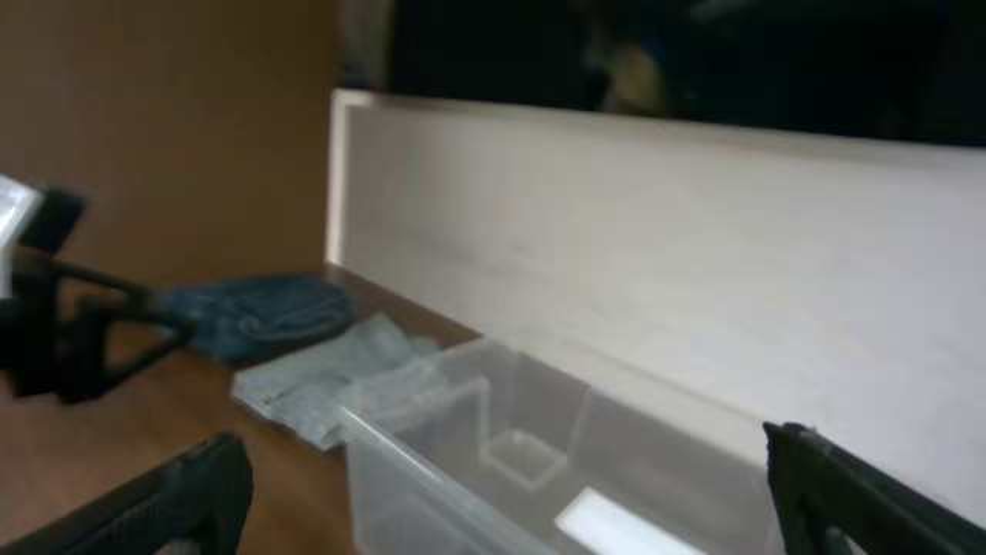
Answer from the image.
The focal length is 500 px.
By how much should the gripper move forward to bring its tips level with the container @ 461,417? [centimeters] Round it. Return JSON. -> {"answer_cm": 32}
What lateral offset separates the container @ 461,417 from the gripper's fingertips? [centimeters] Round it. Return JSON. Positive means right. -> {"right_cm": -3}
